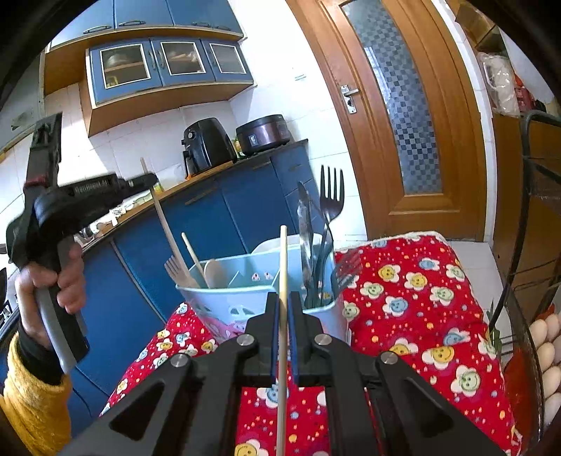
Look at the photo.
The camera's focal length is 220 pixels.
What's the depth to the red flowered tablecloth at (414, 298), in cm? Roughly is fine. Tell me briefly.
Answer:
Around 27 centimetres.
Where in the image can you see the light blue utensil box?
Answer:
(242, 298)
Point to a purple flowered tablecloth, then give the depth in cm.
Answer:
This photo doesn't show any purple flowered tablecloth.
